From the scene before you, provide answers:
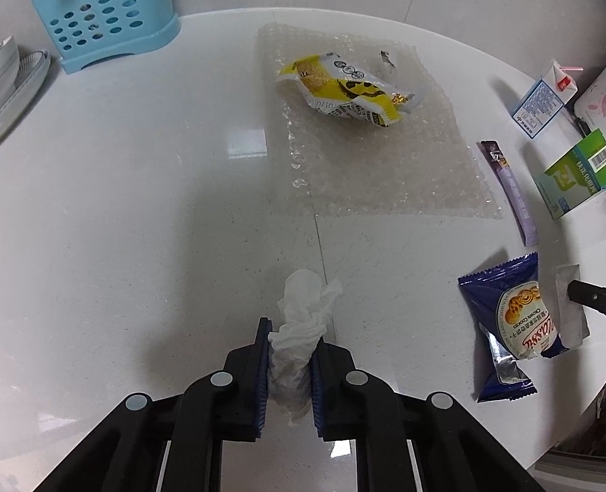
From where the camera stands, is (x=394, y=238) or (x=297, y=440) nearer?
(x=297, y=440)

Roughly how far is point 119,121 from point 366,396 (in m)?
0.245

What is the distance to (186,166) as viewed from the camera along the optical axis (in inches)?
6.48

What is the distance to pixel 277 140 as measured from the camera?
0.586 ft

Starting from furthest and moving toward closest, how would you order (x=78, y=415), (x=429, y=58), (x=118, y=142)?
(x=429, y=58), (x=118, y=142), (x=78, y=415)

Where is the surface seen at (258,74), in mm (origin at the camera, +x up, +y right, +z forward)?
(148, -36, 205)

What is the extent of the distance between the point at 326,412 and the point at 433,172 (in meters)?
0.184

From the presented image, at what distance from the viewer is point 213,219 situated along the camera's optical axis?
0.154m

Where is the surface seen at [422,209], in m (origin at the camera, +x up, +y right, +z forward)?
(0.025, 0.081, 0.175)

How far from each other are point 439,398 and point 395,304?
0.091m

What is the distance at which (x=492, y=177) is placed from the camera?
7.91 inches

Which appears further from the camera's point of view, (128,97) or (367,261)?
(128,97)

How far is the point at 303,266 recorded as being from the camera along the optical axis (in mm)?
151

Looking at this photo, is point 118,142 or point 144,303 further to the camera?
point 118,142

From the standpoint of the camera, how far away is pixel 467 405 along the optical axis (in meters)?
0.133

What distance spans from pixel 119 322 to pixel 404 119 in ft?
0.821

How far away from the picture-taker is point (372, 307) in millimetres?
148

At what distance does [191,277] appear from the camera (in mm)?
141

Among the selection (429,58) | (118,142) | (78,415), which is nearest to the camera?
(78,415)

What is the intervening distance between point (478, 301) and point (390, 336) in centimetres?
6.5

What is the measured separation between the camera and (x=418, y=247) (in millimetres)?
165

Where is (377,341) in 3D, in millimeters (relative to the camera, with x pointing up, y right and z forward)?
(-52, 41, 141)

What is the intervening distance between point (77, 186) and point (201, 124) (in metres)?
0.105
